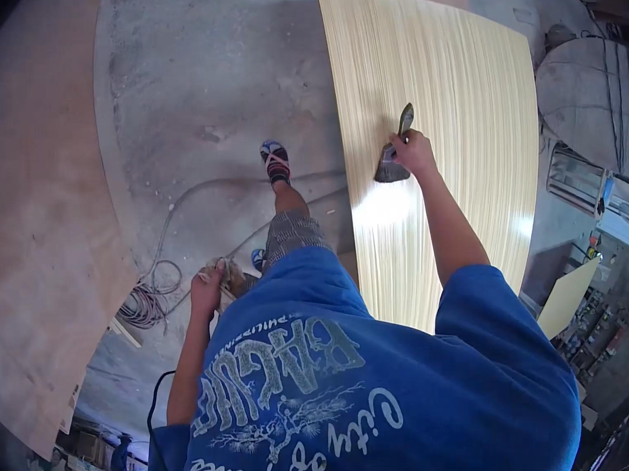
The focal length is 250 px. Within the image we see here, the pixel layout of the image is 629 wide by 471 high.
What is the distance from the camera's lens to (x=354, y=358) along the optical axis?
0.23 m

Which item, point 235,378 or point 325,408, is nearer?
point 325,408

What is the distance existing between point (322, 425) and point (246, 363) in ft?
0.40

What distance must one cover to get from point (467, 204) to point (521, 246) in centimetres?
45.7

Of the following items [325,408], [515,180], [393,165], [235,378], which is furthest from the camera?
[515,180]

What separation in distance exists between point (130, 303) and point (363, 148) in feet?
5.61

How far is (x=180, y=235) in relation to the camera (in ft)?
4.10

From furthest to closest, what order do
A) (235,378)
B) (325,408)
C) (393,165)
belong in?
(393,165) > (235,378) > (325,408)

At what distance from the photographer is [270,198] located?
1226 mm

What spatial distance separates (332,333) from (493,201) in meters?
0.76

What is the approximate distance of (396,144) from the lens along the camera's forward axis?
1.603 ft

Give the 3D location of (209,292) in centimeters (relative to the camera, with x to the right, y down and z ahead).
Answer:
(-21.7, 11.5, 48.4)

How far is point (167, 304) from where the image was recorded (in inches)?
54.89

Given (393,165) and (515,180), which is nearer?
(393,165)

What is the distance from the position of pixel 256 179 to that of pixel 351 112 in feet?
2.43

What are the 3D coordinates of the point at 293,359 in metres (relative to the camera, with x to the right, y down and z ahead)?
(-0.024, 0.132, 0.247)

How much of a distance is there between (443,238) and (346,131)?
1.077ft

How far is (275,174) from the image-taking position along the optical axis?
1.15m

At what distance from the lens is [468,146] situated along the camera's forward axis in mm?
613

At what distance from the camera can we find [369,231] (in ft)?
2.16

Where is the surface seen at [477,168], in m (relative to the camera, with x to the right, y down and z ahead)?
(0.502, -0.213, 0.648)

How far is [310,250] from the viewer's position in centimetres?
55.1

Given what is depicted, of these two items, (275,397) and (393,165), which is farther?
(393,165)
